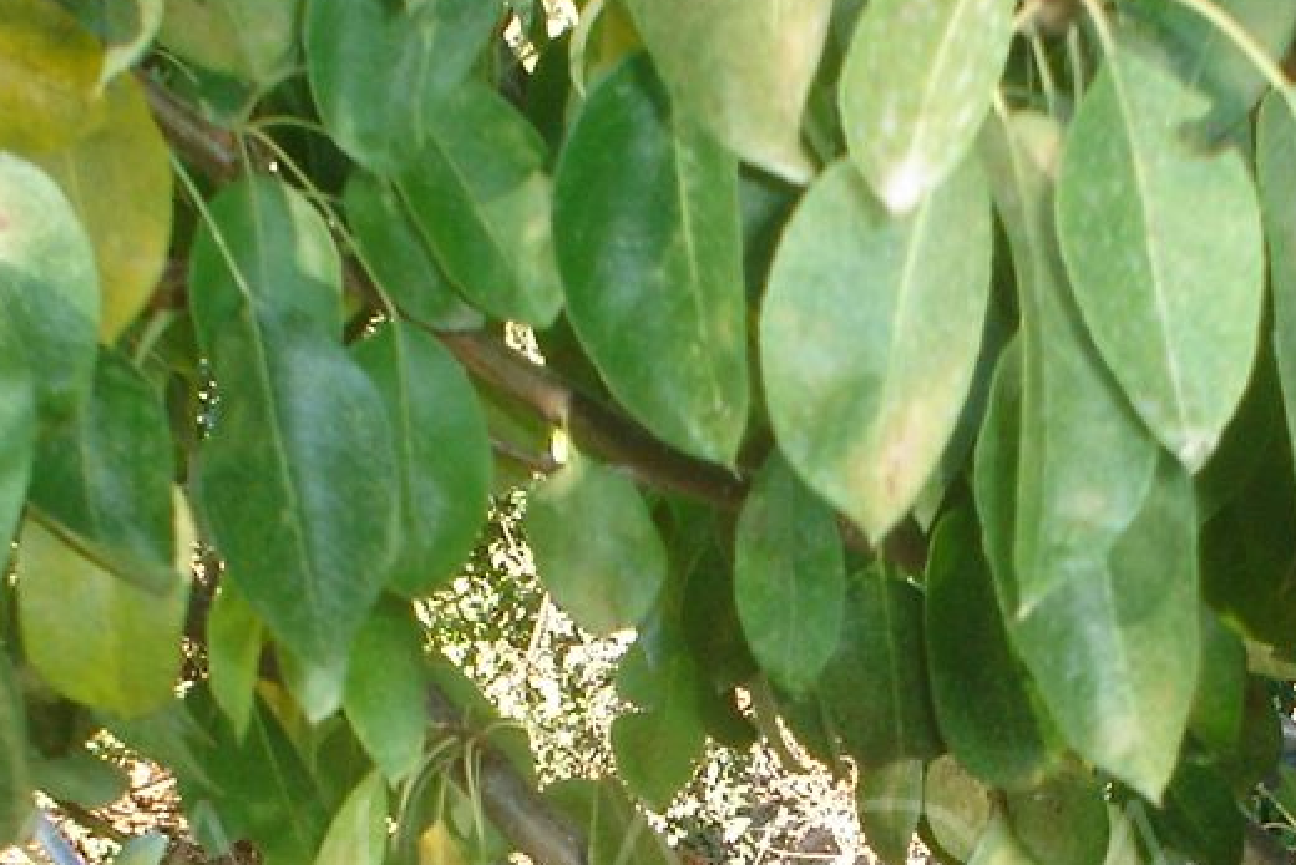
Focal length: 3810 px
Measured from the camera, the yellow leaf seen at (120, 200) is 70.2 centimetres away.
